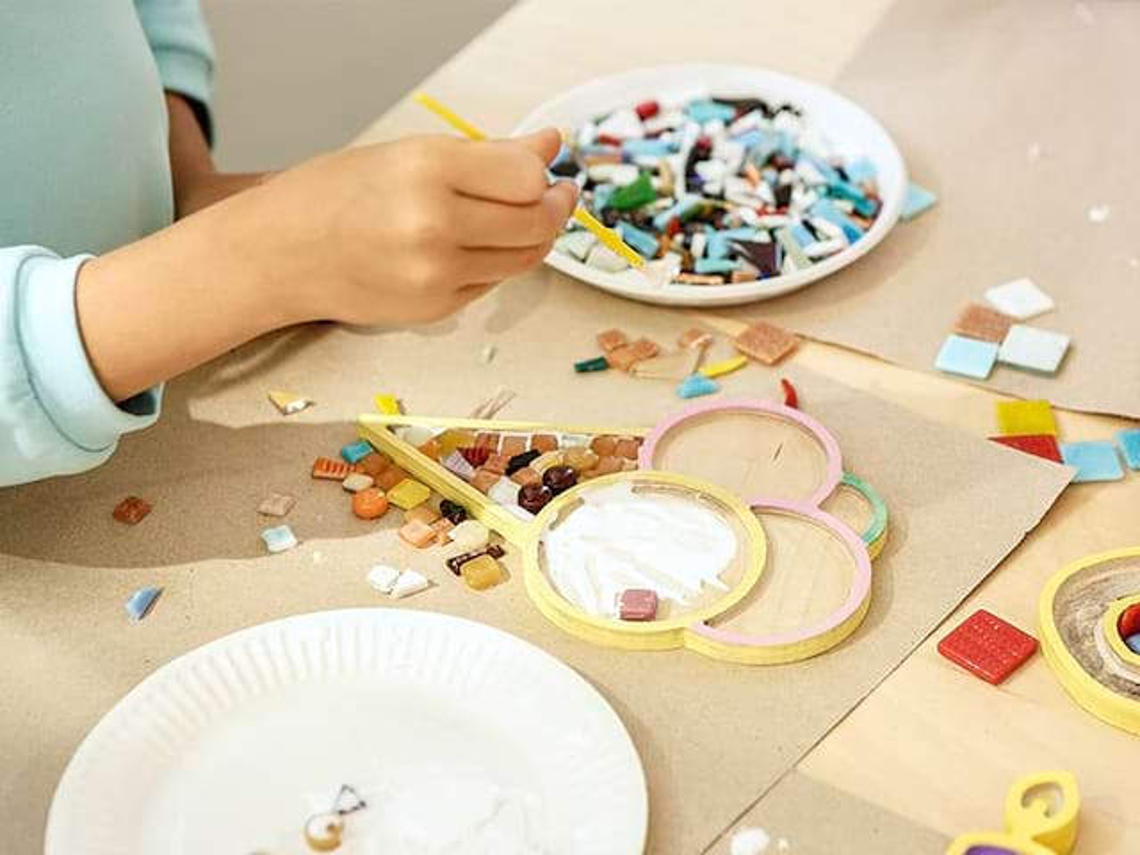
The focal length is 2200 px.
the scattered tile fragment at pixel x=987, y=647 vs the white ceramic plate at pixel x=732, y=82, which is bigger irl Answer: The white ceramic plate
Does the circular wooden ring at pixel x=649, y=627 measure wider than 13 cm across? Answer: No
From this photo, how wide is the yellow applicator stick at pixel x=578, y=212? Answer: 0.5 cm
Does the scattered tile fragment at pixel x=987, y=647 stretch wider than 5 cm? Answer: No
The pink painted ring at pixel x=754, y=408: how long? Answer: 6.8 cm
